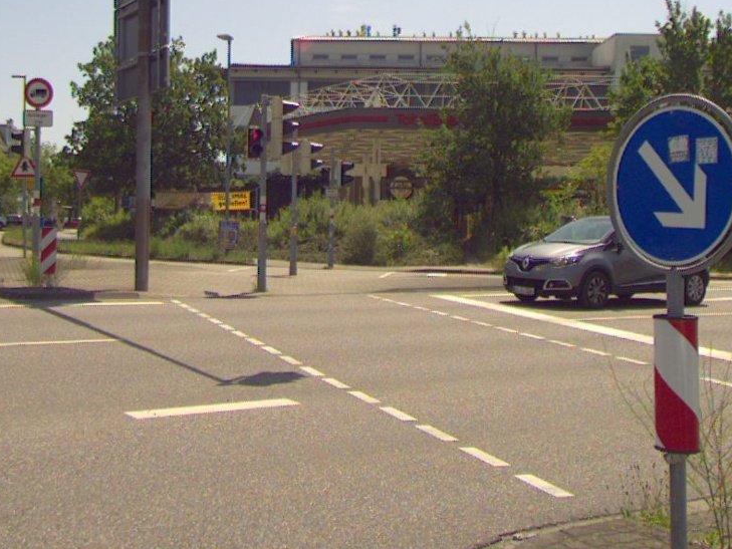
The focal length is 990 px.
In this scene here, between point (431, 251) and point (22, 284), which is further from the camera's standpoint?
point (431, 251)

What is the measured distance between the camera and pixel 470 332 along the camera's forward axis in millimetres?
12139

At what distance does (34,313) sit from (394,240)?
829 inches

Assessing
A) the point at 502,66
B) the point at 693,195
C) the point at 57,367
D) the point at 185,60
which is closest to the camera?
the point at 693,195

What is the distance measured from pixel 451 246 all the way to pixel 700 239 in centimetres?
2865

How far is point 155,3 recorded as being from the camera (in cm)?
1706

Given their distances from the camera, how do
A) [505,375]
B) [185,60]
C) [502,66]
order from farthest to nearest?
[185,60]
[502,66]
[505,375]

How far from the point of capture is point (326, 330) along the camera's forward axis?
11.9 metres

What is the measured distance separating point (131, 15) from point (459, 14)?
20059mm

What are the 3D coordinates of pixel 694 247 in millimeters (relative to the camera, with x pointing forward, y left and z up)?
(4085, -1283, 108)

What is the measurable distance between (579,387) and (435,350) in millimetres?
2038

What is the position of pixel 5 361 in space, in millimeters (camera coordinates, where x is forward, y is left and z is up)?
(8737, 3271, -769)

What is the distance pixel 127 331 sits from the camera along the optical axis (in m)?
10.8

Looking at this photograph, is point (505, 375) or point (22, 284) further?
point (22, 284)

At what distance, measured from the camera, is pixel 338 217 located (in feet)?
115

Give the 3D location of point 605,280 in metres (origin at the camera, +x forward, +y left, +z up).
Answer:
(17.81, -4.11, -0.08)

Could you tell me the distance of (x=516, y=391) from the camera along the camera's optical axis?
8.39m

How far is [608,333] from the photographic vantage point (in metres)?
12.7

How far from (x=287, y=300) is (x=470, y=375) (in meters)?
6.53

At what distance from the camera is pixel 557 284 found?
17189 millimetres

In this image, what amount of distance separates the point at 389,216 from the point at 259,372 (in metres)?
28.2

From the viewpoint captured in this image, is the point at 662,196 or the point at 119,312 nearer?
the point at 662,196

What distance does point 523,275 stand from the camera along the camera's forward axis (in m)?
17.7
